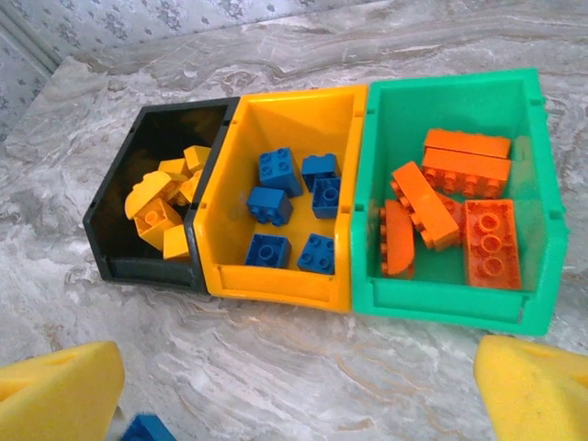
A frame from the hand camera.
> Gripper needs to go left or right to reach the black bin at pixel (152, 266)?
left
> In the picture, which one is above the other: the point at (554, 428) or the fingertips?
the fingertips
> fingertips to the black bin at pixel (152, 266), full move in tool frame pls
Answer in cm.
left by 12.7, then down by 10.0, then forward by 20.1
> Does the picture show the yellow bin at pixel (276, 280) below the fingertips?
no
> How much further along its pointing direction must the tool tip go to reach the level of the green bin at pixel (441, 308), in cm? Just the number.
11.8
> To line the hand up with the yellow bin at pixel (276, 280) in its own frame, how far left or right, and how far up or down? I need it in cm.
left by 1.5, then down by 8.6
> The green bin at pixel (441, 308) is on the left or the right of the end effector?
right
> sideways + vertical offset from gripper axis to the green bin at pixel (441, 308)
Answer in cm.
right by 9.5, then down by 8.0
